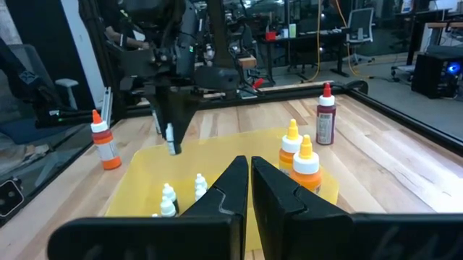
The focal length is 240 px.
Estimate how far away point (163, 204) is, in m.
0.292
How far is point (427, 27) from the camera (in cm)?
357.6
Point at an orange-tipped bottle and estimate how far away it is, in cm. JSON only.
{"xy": [306, 174], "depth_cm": 24.5}
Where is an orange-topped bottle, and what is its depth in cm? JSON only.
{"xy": [291, 140], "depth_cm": 29.1}
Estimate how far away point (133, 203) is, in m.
0.324
